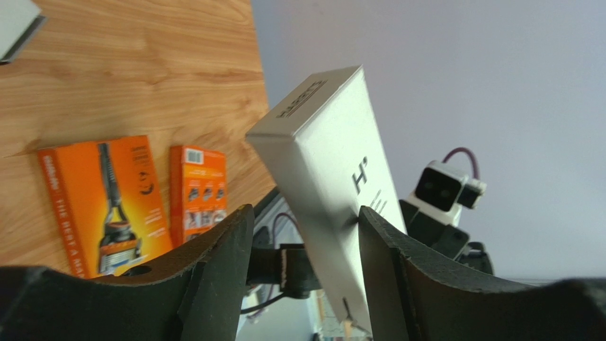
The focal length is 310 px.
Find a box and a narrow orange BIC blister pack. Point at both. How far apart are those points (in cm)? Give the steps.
Box: at (100, 173), depth ≈ 28.2 cm
Narrow orange BIC blister pack: at (199, 188), depth ≈ 41.5 cm
Difference in the image plane ≈ 5.0 cm
Depth difference = 41.5 - 28.2 = 13.3 cm
Distance = √(difference in the image plane² + depth difference²) = √(5.0² + 13.3²) = 14.2 cm
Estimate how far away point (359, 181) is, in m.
0.151
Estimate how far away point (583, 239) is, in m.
0.684
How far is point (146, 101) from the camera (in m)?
0.369
